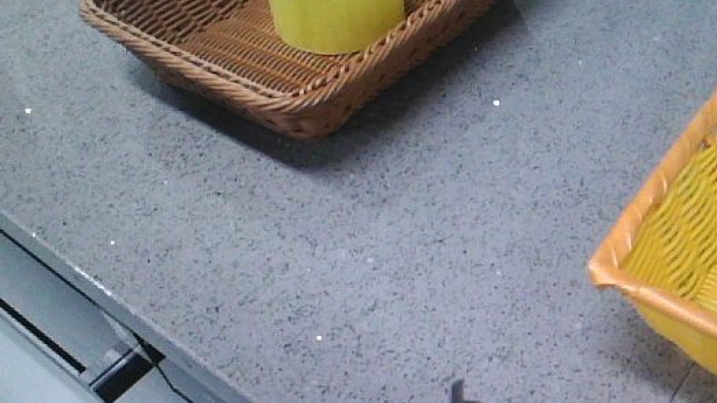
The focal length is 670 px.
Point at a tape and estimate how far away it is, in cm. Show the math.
Position in the image: (330, 7)
Opposite edges: (271, 8), (402, 8)
Apparent size = 402 - 271 = 131 px
True size ~ 10.2 cm
Distance from the camera = focal length * true size / apparent size = 670 * 10.2 / 131 = 52.2 cm
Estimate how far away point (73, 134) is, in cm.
50.9
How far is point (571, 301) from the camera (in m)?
0.389
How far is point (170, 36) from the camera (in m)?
0.557
